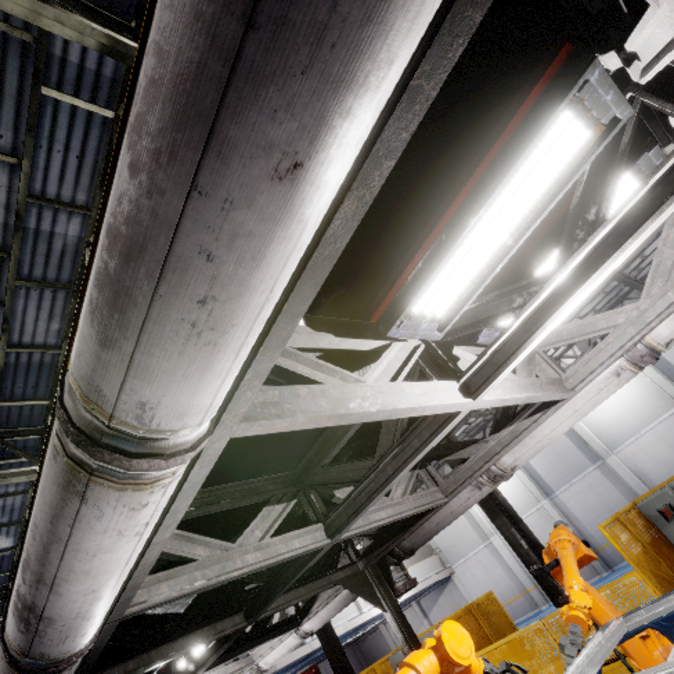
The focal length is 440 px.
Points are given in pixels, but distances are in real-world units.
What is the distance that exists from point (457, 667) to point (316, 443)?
2.16m

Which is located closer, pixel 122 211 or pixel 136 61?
pixel 122 211

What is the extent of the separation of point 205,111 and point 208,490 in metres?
3.53

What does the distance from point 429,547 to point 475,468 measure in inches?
1048

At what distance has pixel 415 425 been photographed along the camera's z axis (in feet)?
11.3

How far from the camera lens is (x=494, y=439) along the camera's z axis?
507 centimetres

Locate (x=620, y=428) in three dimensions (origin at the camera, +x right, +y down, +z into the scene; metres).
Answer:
(13.34, 4.42, 21.43)

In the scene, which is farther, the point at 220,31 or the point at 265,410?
the point at 265,410

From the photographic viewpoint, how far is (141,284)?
3.39 ft

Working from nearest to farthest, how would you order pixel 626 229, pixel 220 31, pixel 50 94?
pixel 220 31, pixel 626 229, pixel 50 94

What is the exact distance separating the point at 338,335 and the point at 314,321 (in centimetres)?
18

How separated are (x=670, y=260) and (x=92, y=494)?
4771 mm

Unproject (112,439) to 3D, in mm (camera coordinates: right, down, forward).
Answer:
(-685, 315, 1289)

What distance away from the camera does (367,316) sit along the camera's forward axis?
320 cm

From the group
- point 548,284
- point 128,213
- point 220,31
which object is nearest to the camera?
point 220,31

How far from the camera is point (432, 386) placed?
9.83ft

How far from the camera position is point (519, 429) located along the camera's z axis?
4.93 meters

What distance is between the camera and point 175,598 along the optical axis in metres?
2.97

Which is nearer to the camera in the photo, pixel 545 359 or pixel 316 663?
pixel 545 359

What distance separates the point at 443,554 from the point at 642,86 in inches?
1165

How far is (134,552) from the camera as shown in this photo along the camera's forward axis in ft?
6.02

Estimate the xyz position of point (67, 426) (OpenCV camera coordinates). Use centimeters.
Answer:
(-84, 28, 131)

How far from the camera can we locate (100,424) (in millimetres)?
1292
